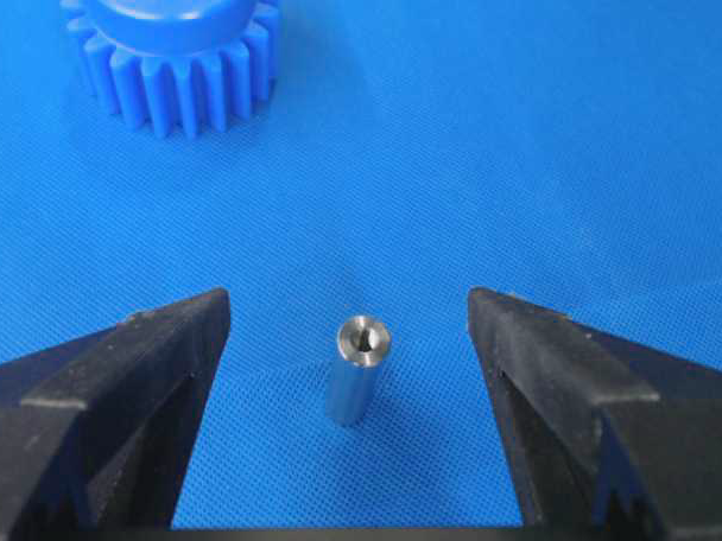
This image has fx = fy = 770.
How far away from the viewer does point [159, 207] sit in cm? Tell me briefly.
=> Looking through the camera, point [159, 207] is about 24.2 cm away.
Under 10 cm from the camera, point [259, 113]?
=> No.
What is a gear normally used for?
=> A gear is normally used to pass turning motion from one part of a machine to another.
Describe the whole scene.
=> Two dark gripper fingers reach in from the lower left and lower right over a blue textured surface. A short metallic cylinder with a hole in its top end stands between them. Part of a toothed plastic piece is visible in the upper left corner.
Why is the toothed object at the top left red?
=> It isn't red; the toothed object is blue.
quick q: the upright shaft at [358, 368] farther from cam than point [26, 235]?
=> No.
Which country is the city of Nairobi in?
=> Kenya
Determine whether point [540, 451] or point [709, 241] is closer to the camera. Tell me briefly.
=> In the depth comparison of point [540, 451] and point [709, 241], the closer one is point [540, 451].
